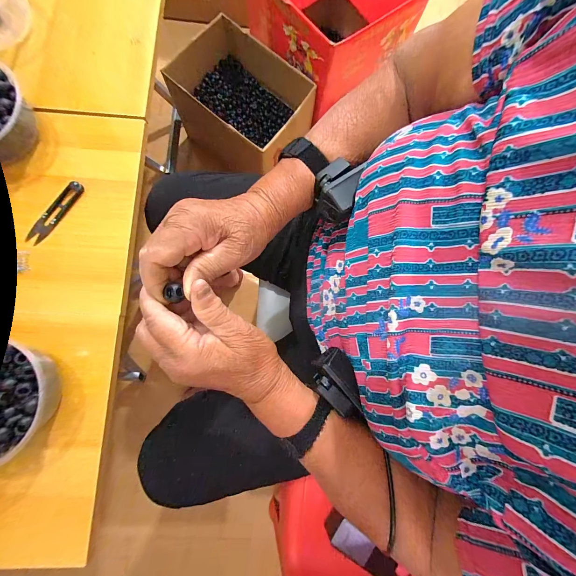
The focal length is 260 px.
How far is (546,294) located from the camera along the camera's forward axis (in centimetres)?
12.5

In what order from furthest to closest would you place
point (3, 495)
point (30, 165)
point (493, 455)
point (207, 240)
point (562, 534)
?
point (30, 165) → point (3, 495) → point (207, 240) → point (493, 455) → point (562, 534)

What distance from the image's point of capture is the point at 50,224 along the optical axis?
36.6 cm

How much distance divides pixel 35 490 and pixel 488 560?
0.47m

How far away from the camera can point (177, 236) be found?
19.8 cm

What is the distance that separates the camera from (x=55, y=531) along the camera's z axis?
1.025 ft

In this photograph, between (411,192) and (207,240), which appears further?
(207,240)

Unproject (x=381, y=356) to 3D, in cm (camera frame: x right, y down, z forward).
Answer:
(7.1, 5.2, 20.1)

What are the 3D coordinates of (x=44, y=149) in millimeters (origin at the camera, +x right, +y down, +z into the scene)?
(-353, -201, 383)

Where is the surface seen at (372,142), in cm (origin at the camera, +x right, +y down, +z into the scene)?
(8.2, -14.1, 25.7)

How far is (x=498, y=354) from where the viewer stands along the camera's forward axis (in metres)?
0.14

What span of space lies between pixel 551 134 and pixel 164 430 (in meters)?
0.51

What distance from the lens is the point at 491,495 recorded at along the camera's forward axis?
137 mm

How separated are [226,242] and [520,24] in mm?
222

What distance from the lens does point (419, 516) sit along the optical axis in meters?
0.22

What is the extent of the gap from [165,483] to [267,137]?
92.4 cm

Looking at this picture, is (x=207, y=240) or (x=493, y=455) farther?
(x=207, y=240)

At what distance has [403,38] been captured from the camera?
2.477ft

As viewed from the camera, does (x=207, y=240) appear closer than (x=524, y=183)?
No

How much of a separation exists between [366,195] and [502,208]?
0.324ft

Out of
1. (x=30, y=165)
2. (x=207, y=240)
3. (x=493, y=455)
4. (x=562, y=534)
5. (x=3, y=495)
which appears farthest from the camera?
(x=30, y=165)

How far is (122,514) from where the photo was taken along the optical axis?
0.73 meters

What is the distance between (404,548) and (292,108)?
1040mm
